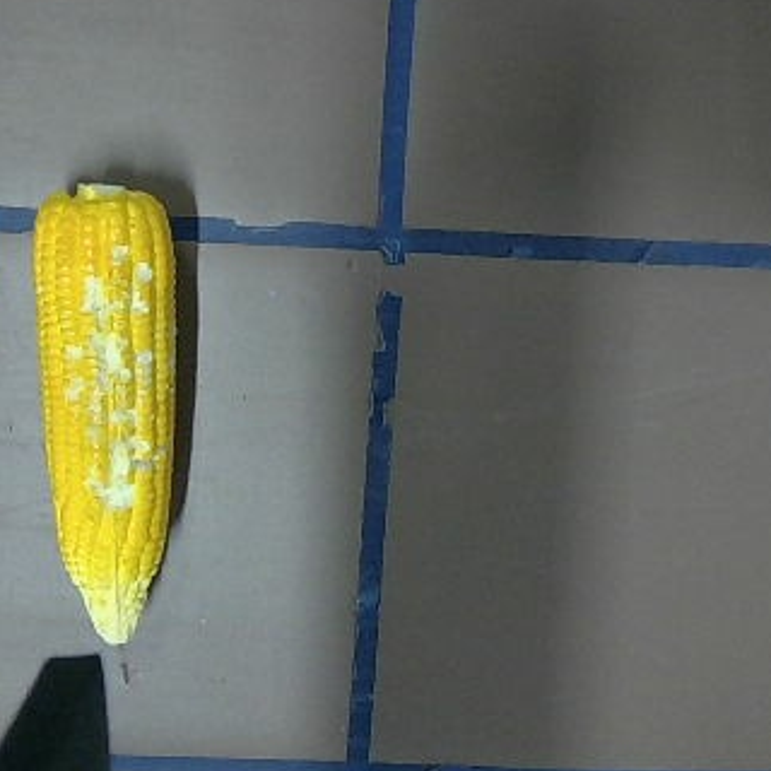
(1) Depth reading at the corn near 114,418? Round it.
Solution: Looks like 0.41 m.
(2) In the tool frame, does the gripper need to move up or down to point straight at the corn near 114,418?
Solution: You'd move down.
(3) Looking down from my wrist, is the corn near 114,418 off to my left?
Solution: Yep.
